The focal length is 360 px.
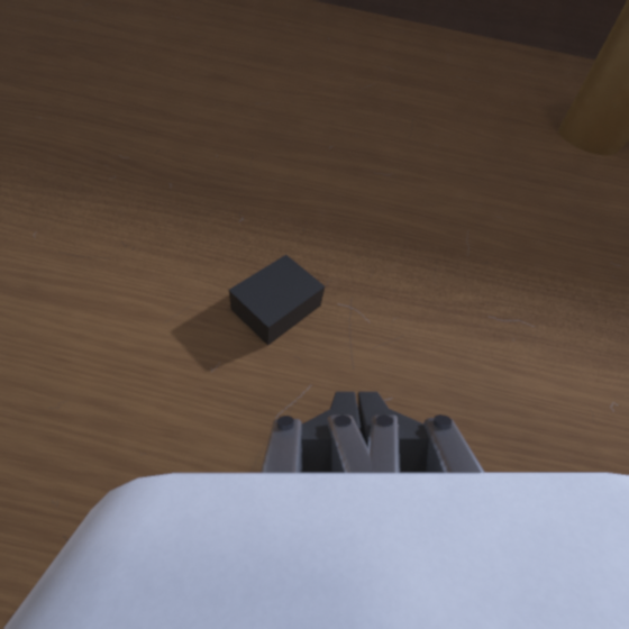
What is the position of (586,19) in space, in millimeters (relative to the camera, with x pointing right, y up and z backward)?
(334, 361, -442)

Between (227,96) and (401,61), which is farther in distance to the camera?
(401,61)

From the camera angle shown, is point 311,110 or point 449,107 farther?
point 449,107

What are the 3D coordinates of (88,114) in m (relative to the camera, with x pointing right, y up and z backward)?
(-0.150, 0.133, -0.239)

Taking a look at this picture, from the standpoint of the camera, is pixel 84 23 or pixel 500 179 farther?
pixel 84 23

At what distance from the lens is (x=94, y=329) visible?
147 millimetres

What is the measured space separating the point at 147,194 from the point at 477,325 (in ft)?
0.610

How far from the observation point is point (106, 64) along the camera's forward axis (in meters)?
0.282

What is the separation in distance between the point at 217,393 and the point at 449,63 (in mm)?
414

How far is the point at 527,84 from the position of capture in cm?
36.4

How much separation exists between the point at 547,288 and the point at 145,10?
44.2cm

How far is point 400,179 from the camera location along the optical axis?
23.7 centimetres

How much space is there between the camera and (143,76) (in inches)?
10.92

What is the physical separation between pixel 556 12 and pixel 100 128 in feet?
1.785

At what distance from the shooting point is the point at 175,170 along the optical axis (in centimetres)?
21.5

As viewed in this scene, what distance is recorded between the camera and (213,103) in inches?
10.48

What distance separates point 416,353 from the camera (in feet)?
0.521
